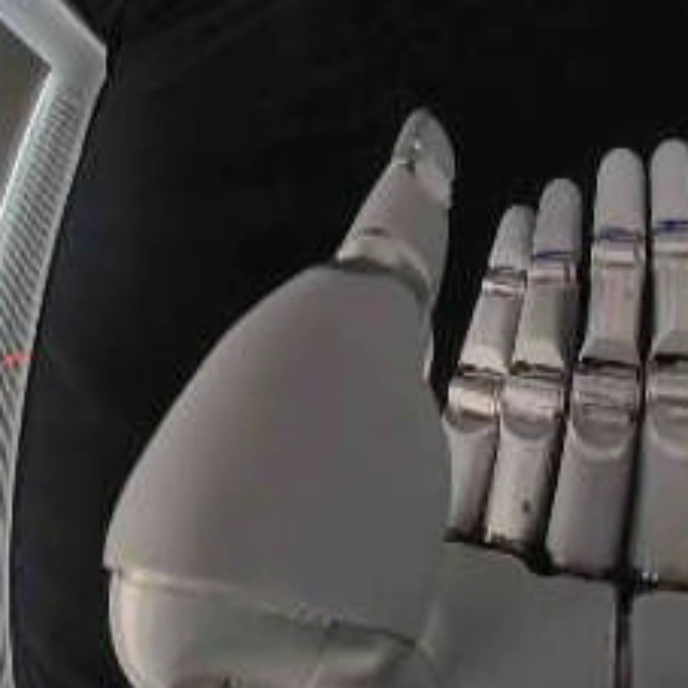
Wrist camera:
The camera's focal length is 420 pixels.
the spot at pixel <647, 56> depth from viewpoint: 482 mm.
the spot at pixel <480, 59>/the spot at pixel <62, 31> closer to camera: The spot at pixel <480, 59>.
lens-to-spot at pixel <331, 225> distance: 713 mm.
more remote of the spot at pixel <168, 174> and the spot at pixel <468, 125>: The spot at pixel <168, 174>.
